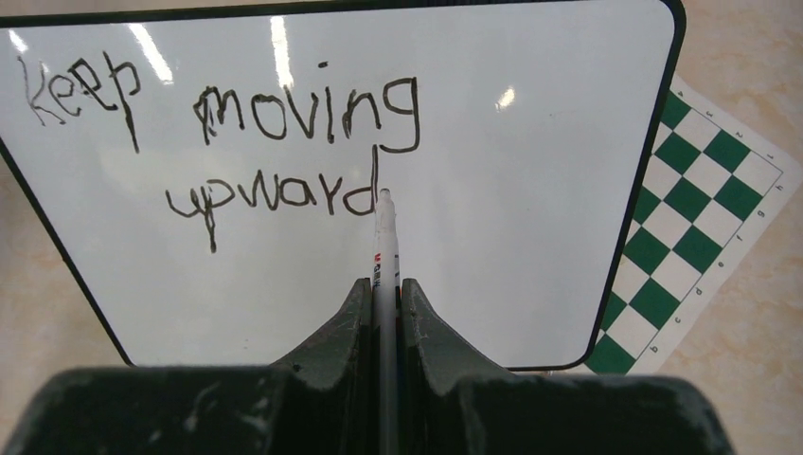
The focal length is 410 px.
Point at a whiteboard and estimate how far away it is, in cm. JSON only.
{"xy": [497, 125], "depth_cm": 24.7}
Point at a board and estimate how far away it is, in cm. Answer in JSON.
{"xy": [723, 179], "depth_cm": 42.6}
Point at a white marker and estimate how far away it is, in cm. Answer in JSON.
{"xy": [383, 277], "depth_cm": 13.3}
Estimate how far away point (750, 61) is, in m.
0.459
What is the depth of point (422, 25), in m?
0.219
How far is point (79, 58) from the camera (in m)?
0.232
